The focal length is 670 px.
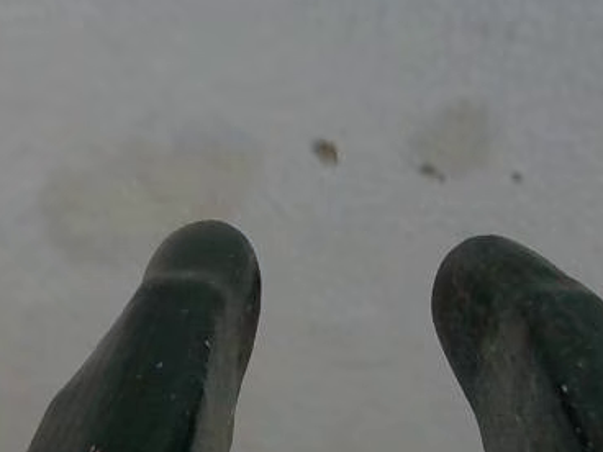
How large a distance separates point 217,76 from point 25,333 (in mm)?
135

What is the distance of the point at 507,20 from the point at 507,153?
0.041 m

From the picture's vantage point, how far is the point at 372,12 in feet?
0.646

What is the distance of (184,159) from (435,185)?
0.277 ft

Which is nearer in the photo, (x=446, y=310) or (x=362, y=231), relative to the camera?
(x=446, y=310)

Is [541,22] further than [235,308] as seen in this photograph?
Yes

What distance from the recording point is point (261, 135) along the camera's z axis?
0.218 m

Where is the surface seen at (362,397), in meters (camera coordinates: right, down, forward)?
(0.023, 0.063, 0.248)

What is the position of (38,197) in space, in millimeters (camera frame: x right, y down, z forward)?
(-95, -11, 240)

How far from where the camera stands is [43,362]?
10.71 inches

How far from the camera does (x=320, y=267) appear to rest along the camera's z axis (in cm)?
23.2

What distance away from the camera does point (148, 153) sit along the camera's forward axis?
22.7cm

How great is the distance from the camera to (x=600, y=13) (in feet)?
0.619

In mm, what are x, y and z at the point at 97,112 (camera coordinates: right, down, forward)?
(-69, -39, 224)

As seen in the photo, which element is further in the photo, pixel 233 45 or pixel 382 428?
pixel 382 428

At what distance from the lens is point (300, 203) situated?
0.225 m

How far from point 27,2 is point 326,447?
0.193 meters

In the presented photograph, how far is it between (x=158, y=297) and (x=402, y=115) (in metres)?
0.148

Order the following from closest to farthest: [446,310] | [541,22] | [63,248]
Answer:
[446,310] → [541,22] → [63,248]

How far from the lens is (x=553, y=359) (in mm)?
70

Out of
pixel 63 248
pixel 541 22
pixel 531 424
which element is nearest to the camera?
pixel 531 424

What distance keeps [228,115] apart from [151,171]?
0.115 ft

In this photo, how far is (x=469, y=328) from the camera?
91 mm
